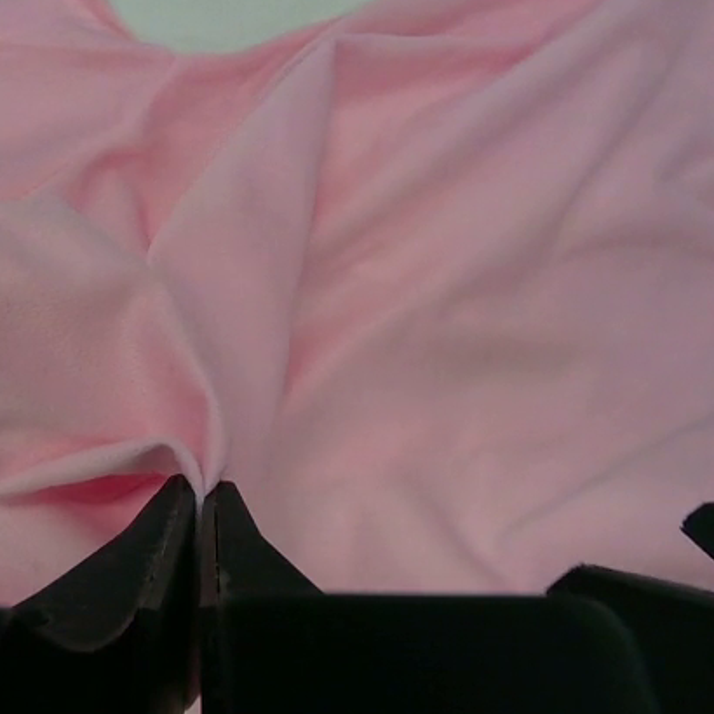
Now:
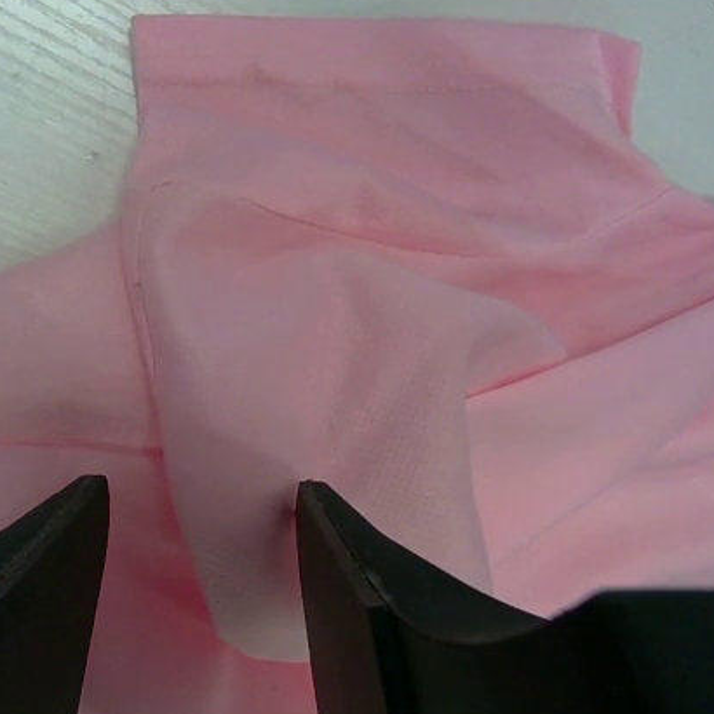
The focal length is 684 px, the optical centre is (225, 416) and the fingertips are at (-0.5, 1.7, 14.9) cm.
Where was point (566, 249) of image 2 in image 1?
[114, 135]
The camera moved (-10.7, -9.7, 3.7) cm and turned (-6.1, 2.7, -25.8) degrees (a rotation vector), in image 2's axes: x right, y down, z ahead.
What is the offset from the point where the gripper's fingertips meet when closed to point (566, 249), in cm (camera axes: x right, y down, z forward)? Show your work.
Match in image 1: (114, 135)
Lens distortion: small
With the camera's turn undone = (114, 135) rotated by (6.1, -2.7, 25.8) degrees = (233, 17)
Parallax in x = 233 - 566 = -333 px
Pixels from centre = 233 - 225 = 8 px
Depth = (focal length · move right - pixels from centre · move ahead) / parallax = (684 · (-10.7) - 8 · 3.7) / (-333) = (-7318.8 - 29.6) / (-333) = -7348.4 / (-333) = 22.1 cm
Right of the camera ≈ 11.2 cm
Down from the camera ≈ -5.5 cm
From the fingertips = (right, down, depth) - fingertips = (11.2, -5.5, 22.1) - (-0.5, 1.7, 14.9) = (11.7, -7.2, 7.2) cm
Between the fingers? no
